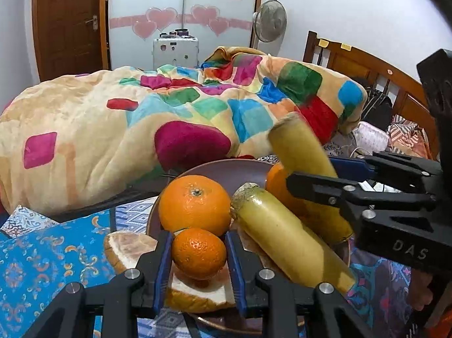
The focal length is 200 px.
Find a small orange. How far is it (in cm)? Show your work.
Pixel: (198, 252)
Opposite edges: (181, 270), (215, 235)
Apparent size = √((215 − 181)² + (270 − 235)²) = 49 px
True size ≈ 2.7 cm
Depth = focal length × true size ÷ apparent size = 200 × 2.7 ÷ 49 = 11.0 cm
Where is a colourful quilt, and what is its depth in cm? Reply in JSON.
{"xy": [71, 141], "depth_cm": 33.7}
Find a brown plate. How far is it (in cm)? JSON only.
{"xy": [231, 174], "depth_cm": 23.0}
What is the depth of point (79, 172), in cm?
32.2
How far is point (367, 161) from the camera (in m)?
0.119
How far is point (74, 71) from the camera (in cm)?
172.5
